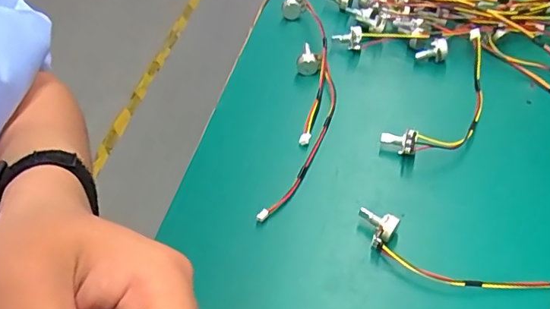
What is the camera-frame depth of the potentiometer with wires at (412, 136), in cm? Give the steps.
Opposite edges: (481, 33), (382, 147)
Real size parallel to the image plane ≈ 10.9 cm
Apparent size = √((481 - 382)² + (147 - 33)²) = 151 px
Focal length ≈ 480 px
Depth = focal length × real size / apparent size = 480 × 10.9 / 151 = 34.6 cm
